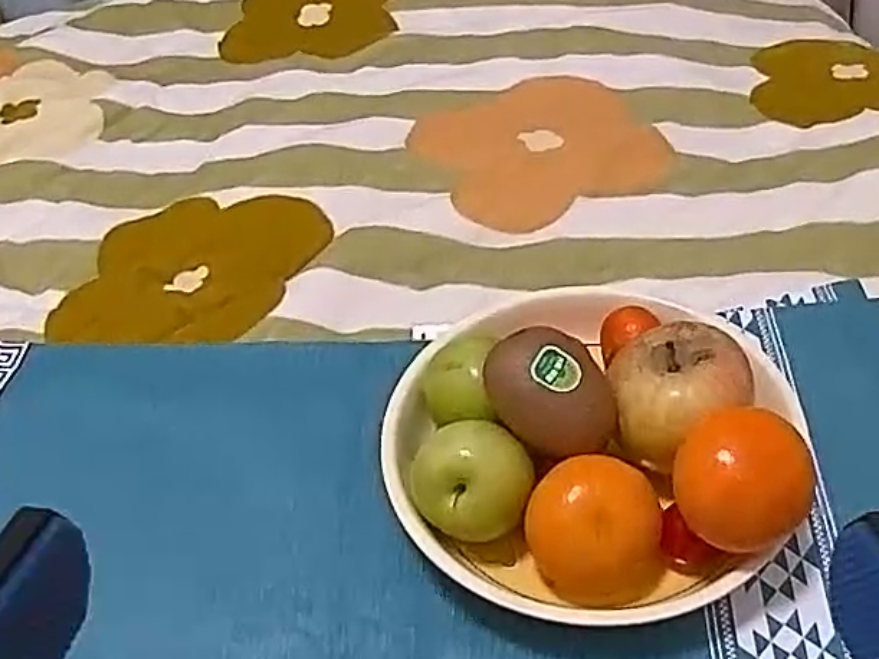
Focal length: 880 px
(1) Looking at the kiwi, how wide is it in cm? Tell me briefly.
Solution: Side to side, the width of the kiwi is about 5.0 centimetres.
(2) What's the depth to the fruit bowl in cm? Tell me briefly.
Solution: The z-distance from the camera to the fruit bowl is 35.7 centimetres.
